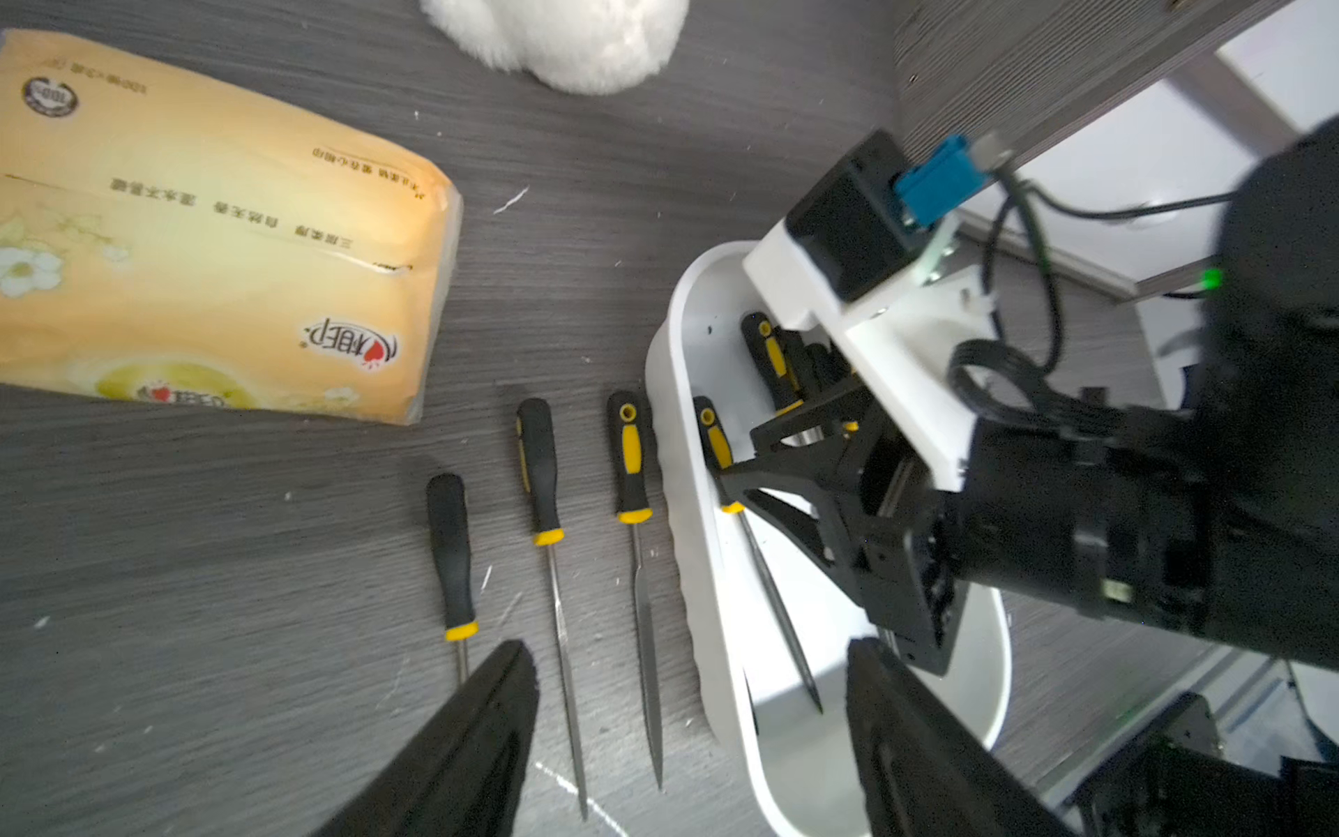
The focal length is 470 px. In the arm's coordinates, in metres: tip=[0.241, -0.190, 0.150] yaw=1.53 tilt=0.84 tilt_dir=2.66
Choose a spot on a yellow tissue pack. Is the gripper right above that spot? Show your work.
Yellow tissue pack: at (230, 242)
Going straight down, the gripper lands at: (555, 599)
Gap right in the image ≈ -0.121 m
Gap up in the image ≈ 0.112 m
Image right, in the arm's axes = (cos(yaw), sin(yaw)) = (cos(1.53), sin(1.53)) = (0.041, 0.999)
Image up, in the arm's axes = (-sin(yaw), cos(yaw)) = (-0.999, 0.041)
Move = gap right × image right + gap up × image up = -0.121 × (0.041, 0.999) + 0.112 × (-0.999, 0.041) = (-0.117, -0.116) m
Target = tip + move = (0.241, -0.190) + (-0.117, -0.116) = (0.124, -0.306) m
Length of the move = √((-0.117)² + (-0.116)²) = 0.165 m
Lined up (within 0.02 m)? 0.165 ≥ 0.02, so no
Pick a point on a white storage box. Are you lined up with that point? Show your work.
White storage box: at (797, 751)
Going straight down, the gripper lands at: (555, 599)
Gap right in the image ≈ 0.122 m
Gap up in the image ≈ -0.071 m
Image right, in the arm's axes = (cos(yaw), sin(yaw)) = (cos(1.53), sin(1.53)) = (0.041, 0.999)
Image up, in the arm's axes = (-sin(yaw), cos(yaw)) = (-0.999, 0.041)
Move = gap right × image right + gap up × image up = 0.122 × (0.041, 0.999) + (-0.071) × (-0.999, 0.041) = (0.076, 0.119) m
Target = tip + move = (0.241, -0.190) + (0.076, 0.119) = (0.317, -0.071) m
Length of the move = √(0.076² + 0.119²) = 0.141 m
Lined up (within 0.02 m)? 0.141 ≥ 0.02, so no
